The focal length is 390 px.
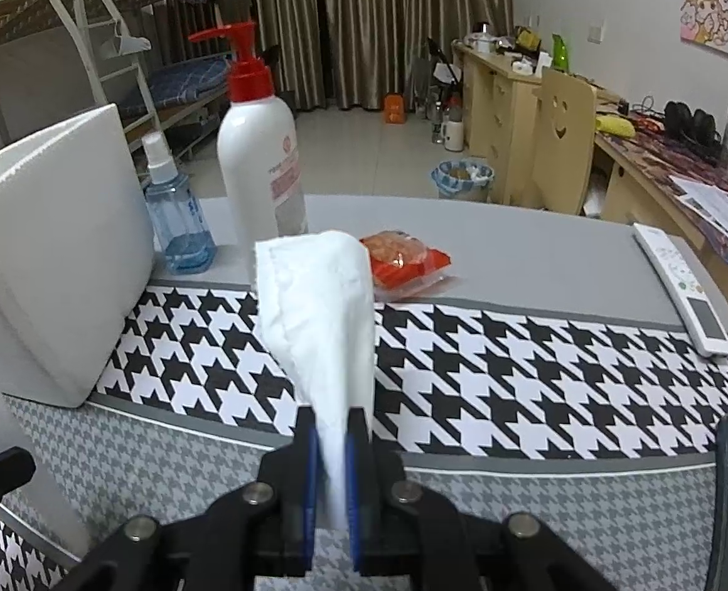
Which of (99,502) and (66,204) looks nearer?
(99,502)

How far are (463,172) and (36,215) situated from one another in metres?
1.669

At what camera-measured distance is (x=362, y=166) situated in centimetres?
231.0

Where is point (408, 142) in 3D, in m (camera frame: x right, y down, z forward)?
(0.335, -1.110, 2.636)

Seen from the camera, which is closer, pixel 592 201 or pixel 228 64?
pixel 592 201

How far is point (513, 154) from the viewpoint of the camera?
1.522 m

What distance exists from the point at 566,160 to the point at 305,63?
3088mm

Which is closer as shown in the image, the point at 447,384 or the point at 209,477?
the point at 209,477

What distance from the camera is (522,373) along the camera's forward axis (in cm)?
23.2

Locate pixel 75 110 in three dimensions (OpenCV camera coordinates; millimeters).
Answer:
(-2188, -1505, 2111)

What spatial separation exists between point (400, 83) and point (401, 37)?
1.487 feet

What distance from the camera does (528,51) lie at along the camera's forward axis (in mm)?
2105

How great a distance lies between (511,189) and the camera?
1.630 metres

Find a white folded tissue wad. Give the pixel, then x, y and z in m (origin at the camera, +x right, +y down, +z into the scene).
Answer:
(317, 306), at (-0.015, 0.004, 0.124)

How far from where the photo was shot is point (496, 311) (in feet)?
0.902

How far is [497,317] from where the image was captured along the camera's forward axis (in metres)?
0.270

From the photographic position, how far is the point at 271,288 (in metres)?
0.133

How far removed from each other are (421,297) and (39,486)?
0.273m
